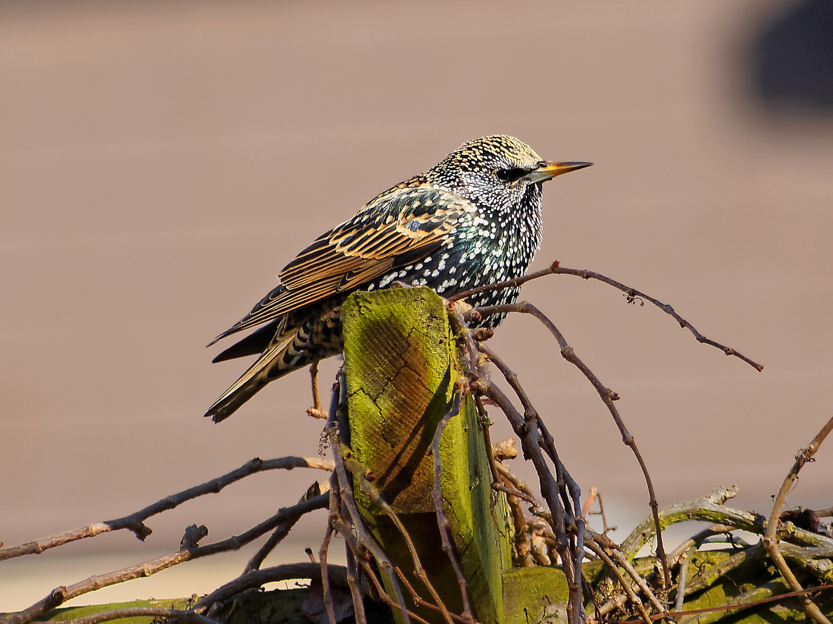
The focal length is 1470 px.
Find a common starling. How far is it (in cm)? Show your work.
Pixel: (406, 248)
Opposite edges: (206, 415), (589, 165)
Span in the image = √((589 - 206)² + (415 - 165)²) = 457 px
Actual span ≈ 19.5 cm
Distance = focal length · actual span / span in the image = 1470 · 19.5 / 457 = 62.7 cm
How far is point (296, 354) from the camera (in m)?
0.624
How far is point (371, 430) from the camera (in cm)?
39.5
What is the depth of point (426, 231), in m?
0.615
